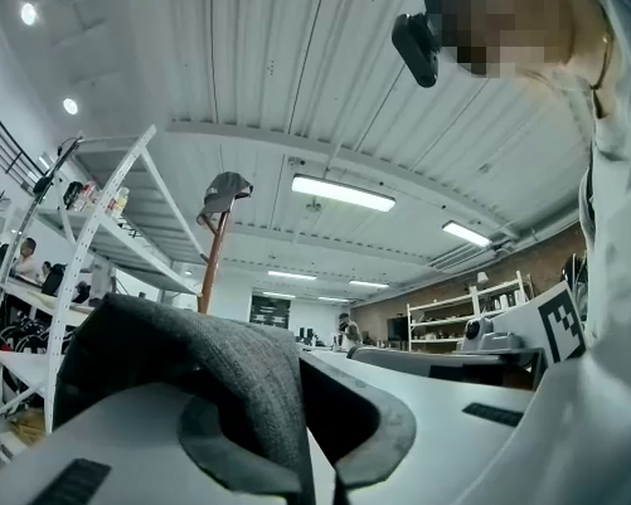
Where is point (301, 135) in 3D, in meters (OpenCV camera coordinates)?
(-0.114, -1.178, 1.747)

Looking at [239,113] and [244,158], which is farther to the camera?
[244,158]

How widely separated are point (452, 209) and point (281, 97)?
2.805 meters

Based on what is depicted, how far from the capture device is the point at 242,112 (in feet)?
4.810

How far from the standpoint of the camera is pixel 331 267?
482.2 centimetres

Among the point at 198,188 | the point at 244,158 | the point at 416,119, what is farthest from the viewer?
the point at 198,188

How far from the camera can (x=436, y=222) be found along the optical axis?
3023 millimetres

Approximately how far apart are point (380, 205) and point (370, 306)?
4.414 meters

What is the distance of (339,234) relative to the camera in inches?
141.37

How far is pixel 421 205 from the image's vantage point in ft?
8.769

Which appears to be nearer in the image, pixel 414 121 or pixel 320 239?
pixel 414 121

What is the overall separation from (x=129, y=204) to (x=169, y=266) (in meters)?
1.398

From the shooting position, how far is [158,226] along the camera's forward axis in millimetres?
1363

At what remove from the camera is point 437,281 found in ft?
15.509

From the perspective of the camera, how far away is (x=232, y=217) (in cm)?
308.7

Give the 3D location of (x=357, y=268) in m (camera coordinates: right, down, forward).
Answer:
(1.069, 0.414, 4.860)

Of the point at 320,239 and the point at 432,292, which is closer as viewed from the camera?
the point at 320,239

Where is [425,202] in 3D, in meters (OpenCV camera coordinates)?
(1.588, -0.727, 2.575)

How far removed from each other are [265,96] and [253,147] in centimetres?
48.2

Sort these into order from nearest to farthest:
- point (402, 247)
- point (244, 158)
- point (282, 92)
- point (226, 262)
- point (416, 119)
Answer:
1. point (282, 92)
2. point (416, 119)
3. point (244, 158)
4. point (402, 247)
5. point (226, 262)

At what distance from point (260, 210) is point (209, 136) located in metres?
1.518

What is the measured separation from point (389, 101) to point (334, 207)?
1.612 metres

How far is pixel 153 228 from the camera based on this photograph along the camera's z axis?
4.594ft
